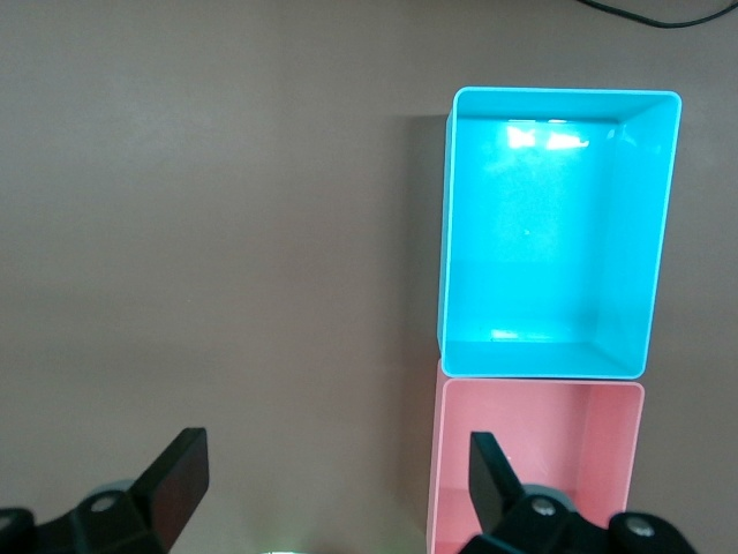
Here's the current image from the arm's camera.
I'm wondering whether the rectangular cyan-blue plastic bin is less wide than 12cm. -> No
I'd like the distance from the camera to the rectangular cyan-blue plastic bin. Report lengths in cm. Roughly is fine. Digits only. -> 57
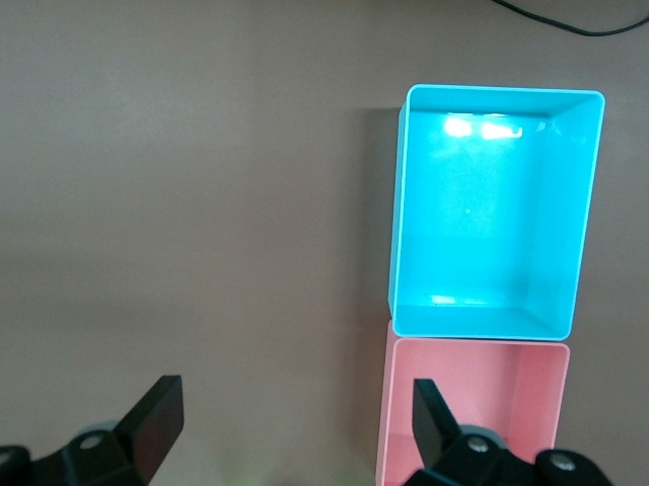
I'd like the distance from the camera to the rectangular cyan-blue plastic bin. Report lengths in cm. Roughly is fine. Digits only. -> 58
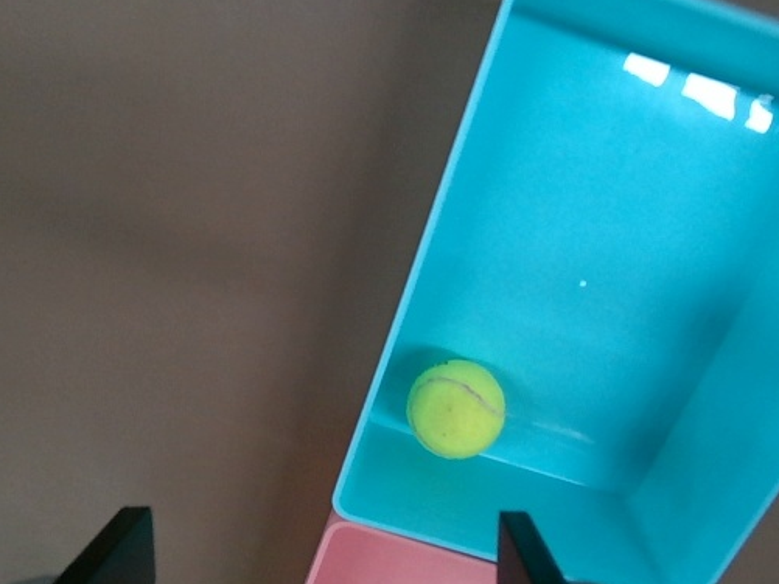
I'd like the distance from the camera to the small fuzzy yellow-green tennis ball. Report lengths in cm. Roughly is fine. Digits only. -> 37
